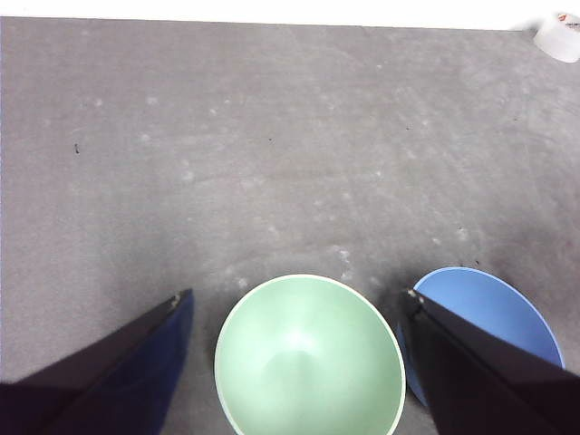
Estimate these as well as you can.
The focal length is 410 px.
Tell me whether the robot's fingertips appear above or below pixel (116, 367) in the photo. above
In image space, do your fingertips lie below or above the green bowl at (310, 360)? above
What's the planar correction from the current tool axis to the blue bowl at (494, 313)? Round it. right by 20 centimeters / down by 17 centimeters
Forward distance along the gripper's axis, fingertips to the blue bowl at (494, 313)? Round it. about 25 centimeters
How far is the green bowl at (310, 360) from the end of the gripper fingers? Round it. about 27 centimeters
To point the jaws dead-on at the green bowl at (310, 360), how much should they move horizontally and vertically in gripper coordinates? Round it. right by 1 centimeter, down by 19 centimeters
